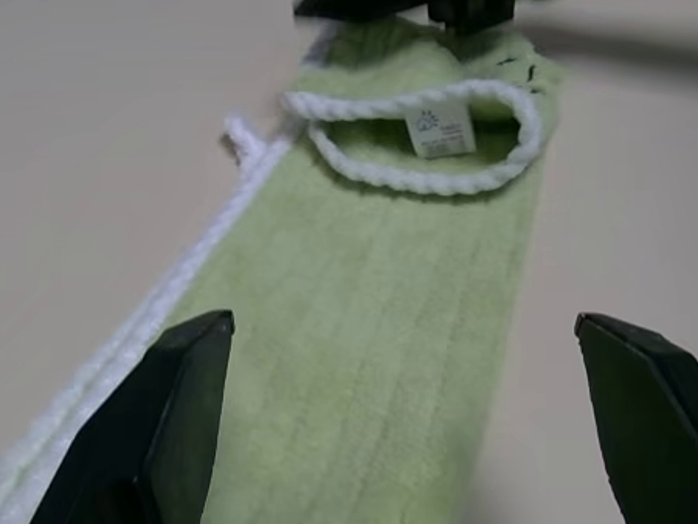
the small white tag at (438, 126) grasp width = 26 mm
